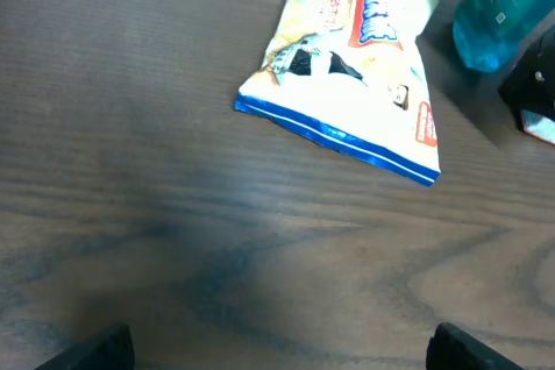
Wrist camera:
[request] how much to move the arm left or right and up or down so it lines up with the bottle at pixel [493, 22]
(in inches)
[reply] right: 6.3, then up: 3.0
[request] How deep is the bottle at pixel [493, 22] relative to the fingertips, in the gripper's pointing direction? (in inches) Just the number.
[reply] 9.5
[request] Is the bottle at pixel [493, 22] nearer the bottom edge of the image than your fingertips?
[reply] no
